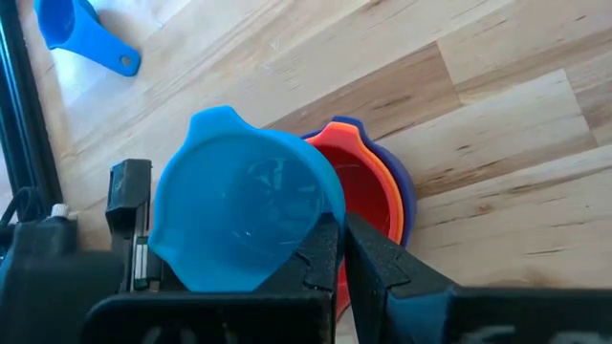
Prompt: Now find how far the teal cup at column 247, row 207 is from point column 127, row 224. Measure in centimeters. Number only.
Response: 8.5

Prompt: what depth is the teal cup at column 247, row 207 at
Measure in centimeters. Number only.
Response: 13.3

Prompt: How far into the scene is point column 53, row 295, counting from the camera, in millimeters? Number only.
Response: 99

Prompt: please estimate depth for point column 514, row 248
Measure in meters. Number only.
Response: 0.172

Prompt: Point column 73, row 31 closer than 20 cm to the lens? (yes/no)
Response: No

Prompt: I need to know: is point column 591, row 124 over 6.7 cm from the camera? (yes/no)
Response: Yes

